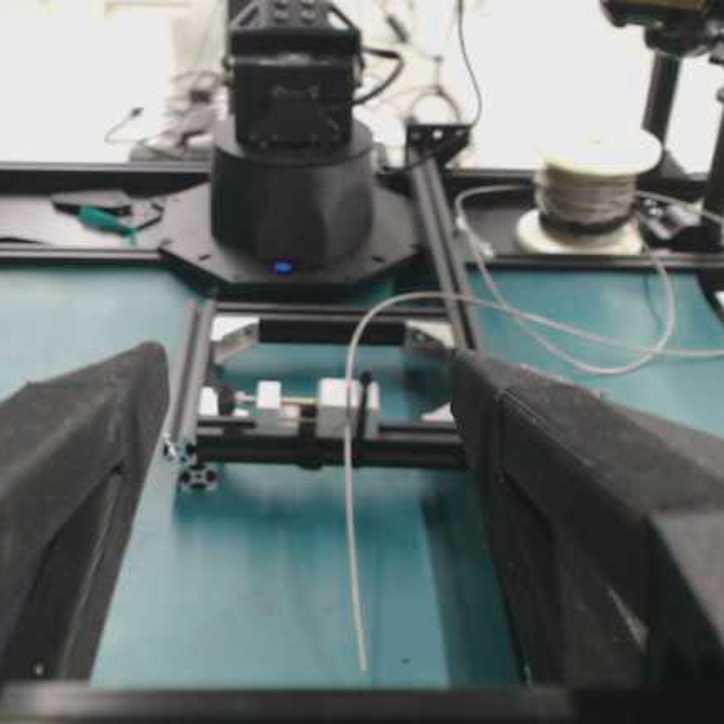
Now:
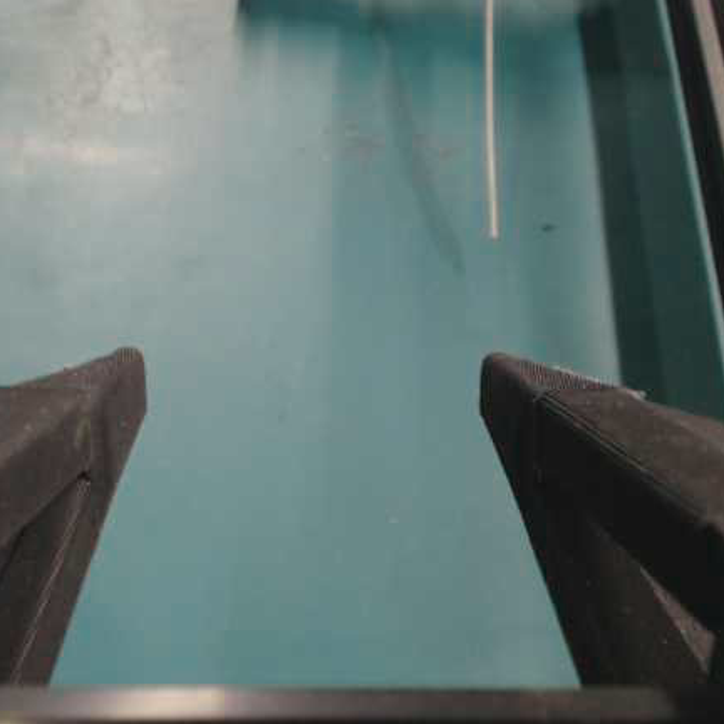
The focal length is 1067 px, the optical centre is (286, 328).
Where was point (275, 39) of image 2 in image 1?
[202, 531]
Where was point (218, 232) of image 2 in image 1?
[162, 678]
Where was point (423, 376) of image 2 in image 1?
out of view
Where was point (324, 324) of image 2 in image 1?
out of view
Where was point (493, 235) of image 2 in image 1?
[363, 668]
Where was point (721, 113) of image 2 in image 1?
hidden
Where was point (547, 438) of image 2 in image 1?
on the gripper
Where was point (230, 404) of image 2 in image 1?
out of view
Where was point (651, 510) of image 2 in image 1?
on the gripper
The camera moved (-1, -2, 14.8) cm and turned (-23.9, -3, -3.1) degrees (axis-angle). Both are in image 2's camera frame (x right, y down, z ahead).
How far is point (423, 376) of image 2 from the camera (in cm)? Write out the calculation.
Match in image 1: out of view, so can't triangulate
Depth ≈ 31.8 cm
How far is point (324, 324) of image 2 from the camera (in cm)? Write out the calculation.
Match in image 1: out of view, so can't triangulate
Depth ≈ 32.7 cm
